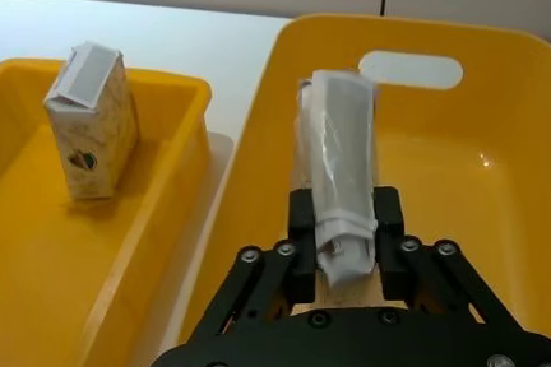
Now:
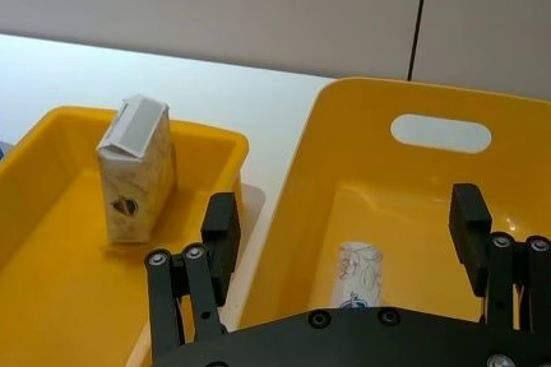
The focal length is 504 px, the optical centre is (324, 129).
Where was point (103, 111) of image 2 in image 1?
[54, 62]
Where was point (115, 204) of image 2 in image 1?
[72, 159]
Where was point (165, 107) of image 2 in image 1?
[118, 54]
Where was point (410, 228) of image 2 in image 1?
[382, 169]
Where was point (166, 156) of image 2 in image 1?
[124, 106]
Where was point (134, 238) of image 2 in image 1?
[97, 193]
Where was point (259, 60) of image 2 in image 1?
[223, 2]
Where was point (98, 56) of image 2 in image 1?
[51, 4]
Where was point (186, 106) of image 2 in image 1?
[147, 53]
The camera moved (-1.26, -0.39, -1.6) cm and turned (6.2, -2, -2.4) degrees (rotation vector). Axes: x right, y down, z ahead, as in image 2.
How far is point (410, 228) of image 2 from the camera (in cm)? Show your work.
Match in image 1: (382, 169)
Lens distortion: small
Corrected for the turn = (382, 169) rotated by (-6.2, 2, 2.4) degrees = (398, 228)
Parallax in x = 398 - 410 = -12 px
Pixels from centre = 398 - 324 = 74 px
Depth = (focal length × move right - pixels from centre × move ahead) / parallax = (504 × (-1.26) - 74 × (-1.6)) / (-12) = (-635.04 - (-118.4)) / (-12) = -516.64 / (-12) = 43.1 cm
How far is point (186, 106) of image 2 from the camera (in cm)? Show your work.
Match in image 1: (147, 53)
Lens distortion: small
Corrected for the turn = (147, 53) rotated by (-6.2, 2, 2.4) degrees = (170, 102)
Parallax in x = 170 - 186 = -16 px
Pixels from centre = 170 - 324 = -154 px
Depth = (focal length × move right - pixels from centre × move ahead) / parallax = (504 × (-1.26) - (-154) × (-1.6)) / (-16) = (-635.04 - 246.4) / (-16) = -881.44 / (-16) = 55.1 cm
